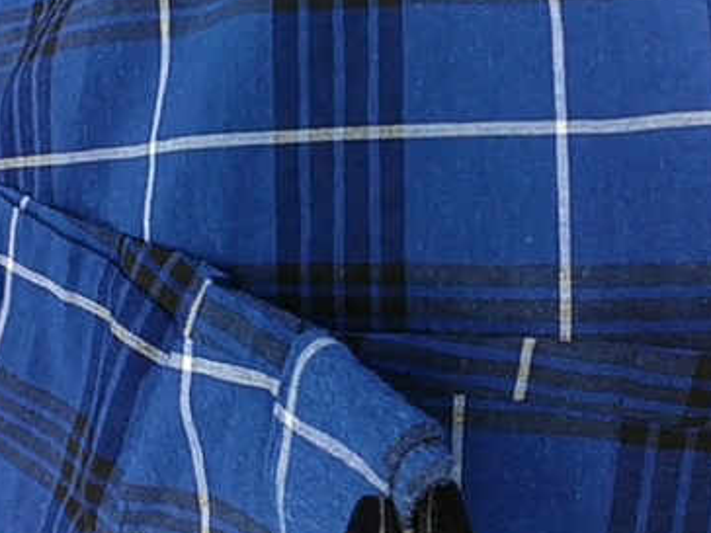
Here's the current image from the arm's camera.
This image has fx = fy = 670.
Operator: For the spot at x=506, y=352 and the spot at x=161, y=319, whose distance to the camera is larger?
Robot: the spot at x=161, y=319
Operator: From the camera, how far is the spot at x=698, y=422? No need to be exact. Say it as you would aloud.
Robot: one hundred fifty millimetres
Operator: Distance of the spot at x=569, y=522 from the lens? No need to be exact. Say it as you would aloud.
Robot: one hundred sixty-eight millimetres
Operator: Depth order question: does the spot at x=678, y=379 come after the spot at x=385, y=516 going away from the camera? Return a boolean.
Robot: true
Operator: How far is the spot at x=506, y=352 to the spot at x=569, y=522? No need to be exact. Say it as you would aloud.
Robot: fifty-one millimetres
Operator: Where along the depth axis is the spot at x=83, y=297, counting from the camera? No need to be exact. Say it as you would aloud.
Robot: two hundred eight millimetres
